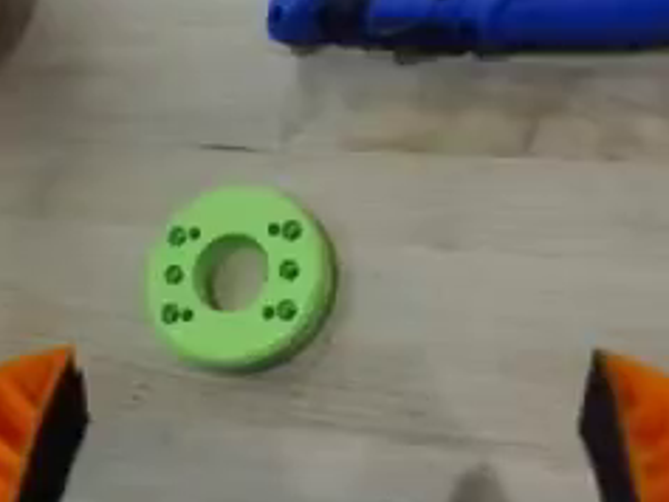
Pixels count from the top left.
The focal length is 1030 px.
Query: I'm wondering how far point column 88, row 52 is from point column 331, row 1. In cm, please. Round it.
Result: 15 cm
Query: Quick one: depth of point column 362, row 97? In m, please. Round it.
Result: 0.51 m
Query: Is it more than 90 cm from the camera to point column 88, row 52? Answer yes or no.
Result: no
